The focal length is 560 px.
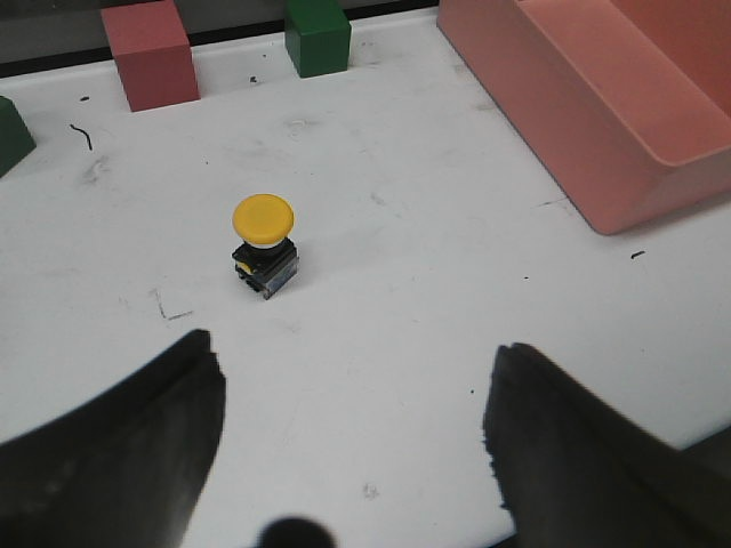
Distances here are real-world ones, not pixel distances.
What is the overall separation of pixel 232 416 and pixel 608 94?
466 mm

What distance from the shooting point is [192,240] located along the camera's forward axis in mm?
423

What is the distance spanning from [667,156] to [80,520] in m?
0.57

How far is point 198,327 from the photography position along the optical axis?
396 millimetres

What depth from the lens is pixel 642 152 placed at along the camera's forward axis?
1.292 feet

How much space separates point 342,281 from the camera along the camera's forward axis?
1.372 feet

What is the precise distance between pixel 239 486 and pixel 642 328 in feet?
1.01

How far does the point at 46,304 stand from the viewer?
0.38 meters

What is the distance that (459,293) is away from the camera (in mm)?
423

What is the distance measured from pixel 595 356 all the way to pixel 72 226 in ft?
1.30

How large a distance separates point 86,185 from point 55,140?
0.06 m

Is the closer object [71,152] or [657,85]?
[71,152]

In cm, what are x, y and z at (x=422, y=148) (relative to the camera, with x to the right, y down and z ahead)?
(5.0, -8.9, 50.0)

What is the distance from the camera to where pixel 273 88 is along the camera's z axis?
52.0cm

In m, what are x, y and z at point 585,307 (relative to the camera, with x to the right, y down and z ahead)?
(0.167, 0.045, 0.428)

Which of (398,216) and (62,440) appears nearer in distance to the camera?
(62,440)

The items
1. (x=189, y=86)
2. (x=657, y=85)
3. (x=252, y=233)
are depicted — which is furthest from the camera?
(x=657, y=85)

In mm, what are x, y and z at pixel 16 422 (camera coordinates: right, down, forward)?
(-211, 105, 340)

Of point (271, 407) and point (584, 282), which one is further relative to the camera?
point (584, 282)

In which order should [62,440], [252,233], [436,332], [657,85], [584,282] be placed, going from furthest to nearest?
[657,85] → [584,282] → [436,332] → [252,233] → [62,440]

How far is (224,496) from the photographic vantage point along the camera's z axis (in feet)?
1.08

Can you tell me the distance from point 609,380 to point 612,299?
0.223ft

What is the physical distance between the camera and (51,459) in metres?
0.07
